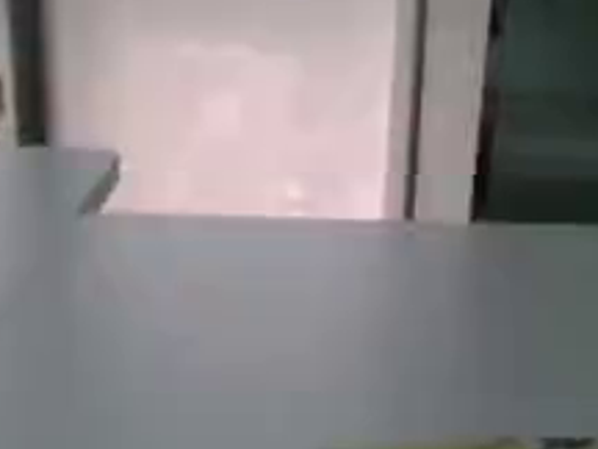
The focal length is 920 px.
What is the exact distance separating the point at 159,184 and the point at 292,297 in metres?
1.343

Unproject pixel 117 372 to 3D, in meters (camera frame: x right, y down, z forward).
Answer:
(-0.078, 0.064, 0.383)

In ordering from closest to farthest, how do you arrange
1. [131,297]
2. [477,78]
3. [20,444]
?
[20,444]
[131,297]
[477,78]

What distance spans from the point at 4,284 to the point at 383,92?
4.298ft

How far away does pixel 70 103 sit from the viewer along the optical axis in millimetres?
1745

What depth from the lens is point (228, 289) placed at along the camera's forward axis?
48.3 centimetres

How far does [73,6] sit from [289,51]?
40.8 centimetres

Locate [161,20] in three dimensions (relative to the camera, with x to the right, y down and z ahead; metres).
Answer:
(-0.256, -0.372, 1.700)

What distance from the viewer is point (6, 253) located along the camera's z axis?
526 millimetres

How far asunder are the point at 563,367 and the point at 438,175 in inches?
32.84

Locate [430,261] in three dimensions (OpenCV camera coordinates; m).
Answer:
(0.074, 0.022, 0.534)

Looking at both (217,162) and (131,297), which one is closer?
(131,297)

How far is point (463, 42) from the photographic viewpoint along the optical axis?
1.092 m

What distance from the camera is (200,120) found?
1.747 meters

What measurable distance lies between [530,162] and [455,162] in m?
0.089

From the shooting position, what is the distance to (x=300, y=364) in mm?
397

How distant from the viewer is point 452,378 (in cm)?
39.1

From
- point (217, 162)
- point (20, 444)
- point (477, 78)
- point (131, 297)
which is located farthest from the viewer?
point (217, 162)

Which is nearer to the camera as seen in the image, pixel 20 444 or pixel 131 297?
pixel 20 444

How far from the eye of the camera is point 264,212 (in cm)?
179.3

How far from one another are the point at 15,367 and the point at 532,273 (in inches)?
11.48

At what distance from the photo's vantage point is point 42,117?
1741 millimetres
